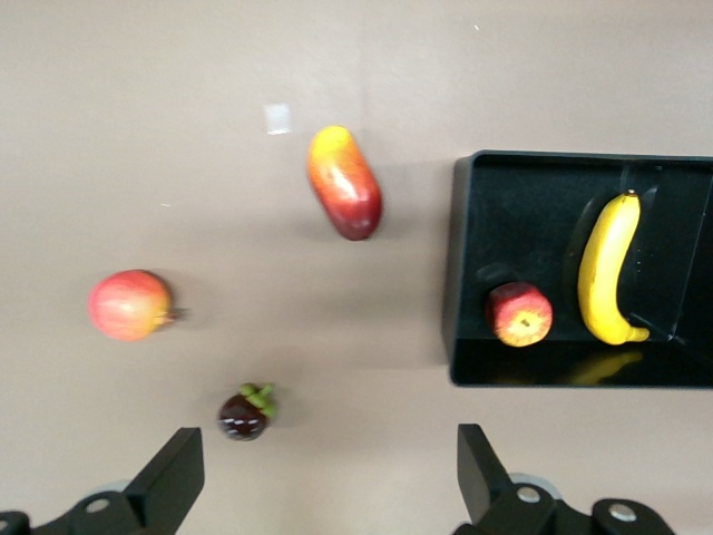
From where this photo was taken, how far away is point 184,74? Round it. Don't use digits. forty-five centimetres
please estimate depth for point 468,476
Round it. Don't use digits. thirteen centimetres
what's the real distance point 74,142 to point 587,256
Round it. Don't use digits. sixty centimetres
